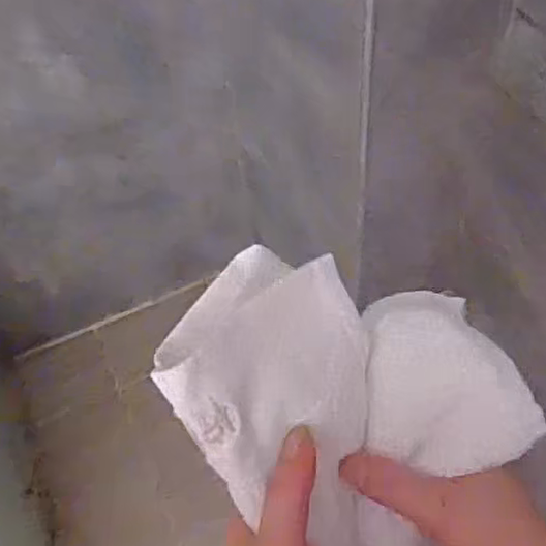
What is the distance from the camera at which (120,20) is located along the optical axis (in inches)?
46.07

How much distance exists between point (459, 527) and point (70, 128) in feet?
3.857

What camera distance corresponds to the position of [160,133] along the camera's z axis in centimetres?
136.7

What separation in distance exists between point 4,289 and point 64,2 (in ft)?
2.203

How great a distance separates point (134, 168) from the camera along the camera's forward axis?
4.653ft

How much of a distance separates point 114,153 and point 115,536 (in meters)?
0.788

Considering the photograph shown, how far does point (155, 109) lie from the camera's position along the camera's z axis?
1318mm

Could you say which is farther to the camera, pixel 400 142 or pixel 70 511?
pixel 70 511

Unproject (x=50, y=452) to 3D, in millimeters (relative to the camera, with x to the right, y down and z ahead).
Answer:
(-463, 373, 1486)

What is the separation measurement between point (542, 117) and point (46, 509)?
124.0cm

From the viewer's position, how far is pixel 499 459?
336mm

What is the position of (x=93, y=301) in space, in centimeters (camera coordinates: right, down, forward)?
(-41.3, 5.8, 160.1)

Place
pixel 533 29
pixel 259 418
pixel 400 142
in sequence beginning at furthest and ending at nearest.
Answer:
pixel 400 142, pixel 533 29, pixel 259 418

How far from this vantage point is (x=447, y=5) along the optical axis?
0.790 metres

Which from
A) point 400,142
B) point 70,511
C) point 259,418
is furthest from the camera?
point 70,511

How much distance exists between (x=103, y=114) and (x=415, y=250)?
2.270ft

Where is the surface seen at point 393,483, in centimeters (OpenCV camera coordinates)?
(6.6, 11.0, 34.7)

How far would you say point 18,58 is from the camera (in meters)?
1.181

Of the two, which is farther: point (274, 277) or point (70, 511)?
point (70, 511)

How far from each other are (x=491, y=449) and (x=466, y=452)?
14mm

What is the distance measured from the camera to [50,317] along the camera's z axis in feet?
5.195

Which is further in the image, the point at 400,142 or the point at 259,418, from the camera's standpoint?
the point at 400,142

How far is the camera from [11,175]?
1364 mm
